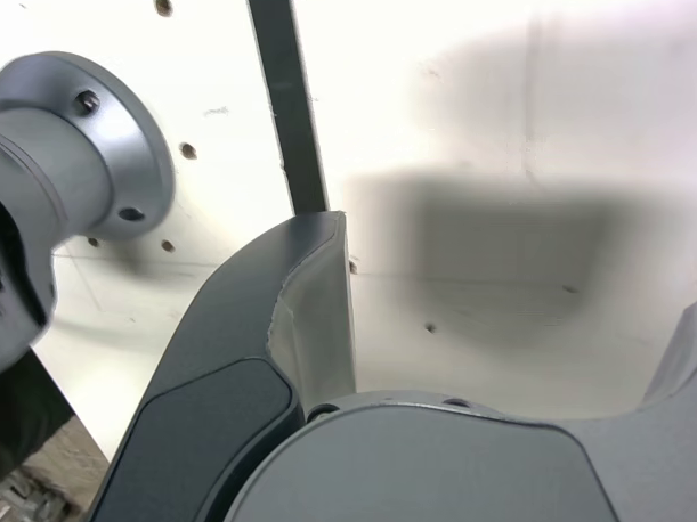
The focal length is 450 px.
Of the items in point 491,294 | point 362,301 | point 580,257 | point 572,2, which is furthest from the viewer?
point 362,301

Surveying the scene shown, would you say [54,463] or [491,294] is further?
[54,463]

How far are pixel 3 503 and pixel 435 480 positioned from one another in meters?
3.89

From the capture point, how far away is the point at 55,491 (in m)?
2.79

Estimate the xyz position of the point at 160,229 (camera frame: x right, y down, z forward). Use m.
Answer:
(-0.114, -0.019, 0.266)

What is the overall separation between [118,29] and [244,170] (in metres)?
0.09

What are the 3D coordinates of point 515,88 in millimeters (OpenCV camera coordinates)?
(65, -68, 174)

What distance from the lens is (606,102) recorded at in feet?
0.55

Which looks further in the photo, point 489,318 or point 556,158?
point 489,318

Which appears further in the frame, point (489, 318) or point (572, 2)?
point (489, 318)

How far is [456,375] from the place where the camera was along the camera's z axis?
0.882ft

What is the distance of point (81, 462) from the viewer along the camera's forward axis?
7.963 ft

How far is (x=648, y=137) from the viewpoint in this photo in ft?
0.56

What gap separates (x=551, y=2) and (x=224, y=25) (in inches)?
5.12

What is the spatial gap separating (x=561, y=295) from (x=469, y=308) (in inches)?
1.78

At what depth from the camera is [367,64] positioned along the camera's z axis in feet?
0.60

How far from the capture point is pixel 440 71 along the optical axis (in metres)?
0.18

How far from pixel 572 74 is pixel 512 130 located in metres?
0.03

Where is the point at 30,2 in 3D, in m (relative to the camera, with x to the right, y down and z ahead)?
(-0.152, -0.123, 0.207)

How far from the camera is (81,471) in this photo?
2501mm

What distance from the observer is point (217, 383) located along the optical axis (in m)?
0.07

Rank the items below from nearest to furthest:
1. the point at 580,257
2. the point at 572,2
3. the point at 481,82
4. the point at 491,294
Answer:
1. the point at 572,2
2. the point at 481,82
3. the point at 580,257
4. the point at 491,294

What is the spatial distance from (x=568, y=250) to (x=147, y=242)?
0.778 ft
